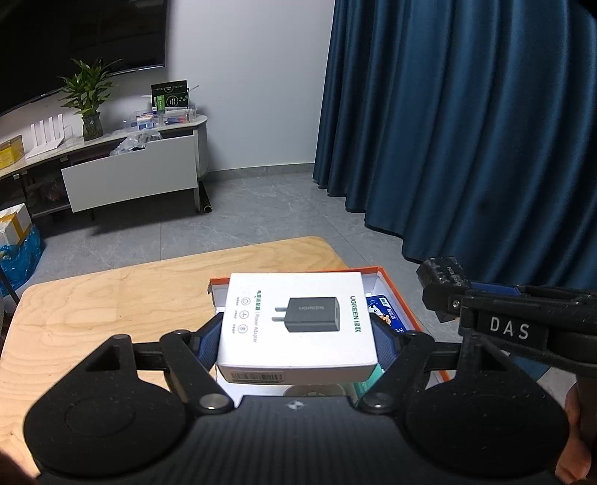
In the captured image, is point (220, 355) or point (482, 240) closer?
point (220, 355)

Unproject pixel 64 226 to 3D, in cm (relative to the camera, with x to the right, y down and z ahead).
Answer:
(-127.6, -15.7, 112.1)

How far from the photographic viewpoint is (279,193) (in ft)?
5.141

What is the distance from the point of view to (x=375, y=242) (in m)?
1.245

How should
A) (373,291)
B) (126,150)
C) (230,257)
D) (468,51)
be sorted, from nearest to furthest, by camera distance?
(373,291)
(230,257)
(468,51)
(126,150)

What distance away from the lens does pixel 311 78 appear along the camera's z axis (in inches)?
55.46

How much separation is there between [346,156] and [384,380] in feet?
4.921

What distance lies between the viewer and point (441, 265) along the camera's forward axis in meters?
0.189

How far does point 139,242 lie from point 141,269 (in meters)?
0.819

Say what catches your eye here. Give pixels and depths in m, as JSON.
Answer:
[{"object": "wall", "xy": [246, 75], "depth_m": 1.289}, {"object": "box", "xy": [294, 328], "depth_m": 0.131}, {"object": "tray", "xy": [395, 294], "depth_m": 0.345}, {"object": "table", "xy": [111, 298], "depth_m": 0.343}, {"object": "curtain", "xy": [466, 130], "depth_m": 0.771}]

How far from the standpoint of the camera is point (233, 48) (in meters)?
1.163

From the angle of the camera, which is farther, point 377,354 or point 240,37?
point 240,37

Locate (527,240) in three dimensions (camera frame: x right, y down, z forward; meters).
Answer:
(0.745, -0.048, 0.676)

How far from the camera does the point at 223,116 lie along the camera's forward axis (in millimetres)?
1409

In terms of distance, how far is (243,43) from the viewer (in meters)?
1.158

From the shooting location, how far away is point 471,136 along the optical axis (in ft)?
2.474

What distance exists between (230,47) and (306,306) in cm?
156.6

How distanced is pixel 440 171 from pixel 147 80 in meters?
1.465
